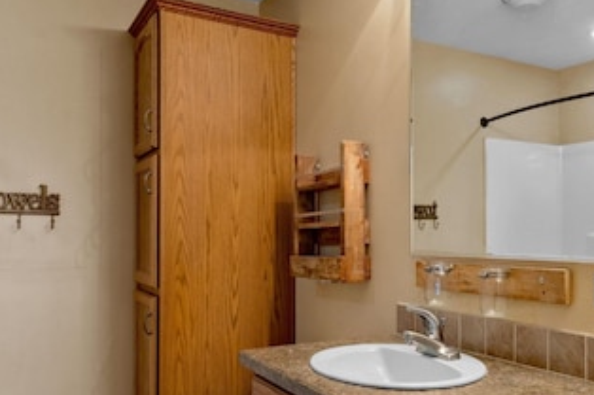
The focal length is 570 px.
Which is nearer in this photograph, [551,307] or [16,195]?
[551,307]

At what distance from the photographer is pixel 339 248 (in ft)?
7.37

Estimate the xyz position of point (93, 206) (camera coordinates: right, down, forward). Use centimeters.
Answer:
(-93, 6, 284)

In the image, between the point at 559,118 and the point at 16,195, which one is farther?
the point at 16,195

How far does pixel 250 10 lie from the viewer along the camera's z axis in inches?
129

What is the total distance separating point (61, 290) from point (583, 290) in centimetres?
228

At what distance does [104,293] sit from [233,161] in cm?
90

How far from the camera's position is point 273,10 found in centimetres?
311

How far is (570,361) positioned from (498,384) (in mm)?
211

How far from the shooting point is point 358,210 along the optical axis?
2131mm

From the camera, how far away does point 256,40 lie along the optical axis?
2714 mm

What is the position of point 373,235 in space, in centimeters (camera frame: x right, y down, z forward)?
(29, 15, 213)

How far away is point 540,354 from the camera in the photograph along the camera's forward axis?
1.37 meters

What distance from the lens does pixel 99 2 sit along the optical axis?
2953 mm

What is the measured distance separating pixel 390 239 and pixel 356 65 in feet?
2.36

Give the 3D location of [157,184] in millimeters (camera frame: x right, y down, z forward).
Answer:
(-554, -40, 2470)

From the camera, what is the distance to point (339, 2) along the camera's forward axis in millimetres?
2459

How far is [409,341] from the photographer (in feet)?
5.34

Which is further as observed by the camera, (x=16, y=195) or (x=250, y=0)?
(x=250, y=0)

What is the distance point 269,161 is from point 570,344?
1.67 metres

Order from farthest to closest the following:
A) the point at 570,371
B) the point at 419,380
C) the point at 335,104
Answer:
the point at 335,104, the point at 419,380, the point at 570,371

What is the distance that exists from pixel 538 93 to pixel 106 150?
2.07m

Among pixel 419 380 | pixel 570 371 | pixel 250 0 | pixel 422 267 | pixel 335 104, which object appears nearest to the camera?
pixel 570 371
